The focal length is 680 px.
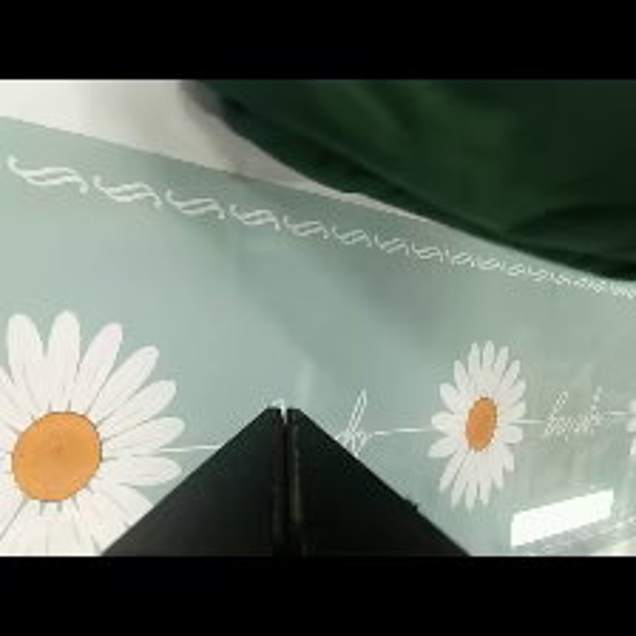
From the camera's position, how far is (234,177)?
0.325m

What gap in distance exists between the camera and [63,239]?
0.274 m

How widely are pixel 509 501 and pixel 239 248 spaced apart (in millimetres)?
321

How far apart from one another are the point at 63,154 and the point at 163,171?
45 mm

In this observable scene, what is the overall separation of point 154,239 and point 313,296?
0.100m

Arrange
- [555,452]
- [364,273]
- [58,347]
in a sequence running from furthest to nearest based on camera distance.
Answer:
[555,452]
[364,273]
[58,347]

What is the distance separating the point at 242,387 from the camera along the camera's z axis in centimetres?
34.1

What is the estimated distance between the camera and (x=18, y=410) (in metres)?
0.268

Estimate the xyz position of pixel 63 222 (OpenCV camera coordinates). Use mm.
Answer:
(-93, -43, 273)

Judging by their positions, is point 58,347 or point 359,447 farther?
point 359,447

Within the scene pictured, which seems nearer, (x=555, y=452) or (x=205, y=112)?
(x=205, y=112)

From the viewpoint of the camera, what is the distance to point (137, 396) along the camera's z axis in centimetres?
30.2

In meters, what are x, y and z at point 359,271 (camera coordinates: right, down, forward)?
(0.036, -0.033, 0.389)

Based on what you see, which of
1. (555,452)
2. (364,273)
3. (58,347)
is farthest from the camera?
(555,452)

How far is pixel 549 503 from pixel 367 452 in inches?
9.49

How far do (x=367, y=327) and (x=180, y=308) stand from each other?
12.8 cm

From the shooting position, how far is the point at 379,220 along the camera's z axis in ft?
1.297

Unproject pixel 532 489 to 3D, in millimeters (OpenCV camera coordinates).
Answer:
(189, 129, 546)

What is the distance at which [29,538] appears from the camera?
0.276m

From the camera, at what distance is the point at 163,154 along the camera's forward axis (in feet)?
0.982

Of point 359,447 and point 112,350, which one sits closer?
point 112,350

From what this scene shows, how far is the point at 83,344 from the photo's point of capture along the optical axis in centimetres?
28.4

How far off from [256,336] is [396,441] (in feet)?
0.438
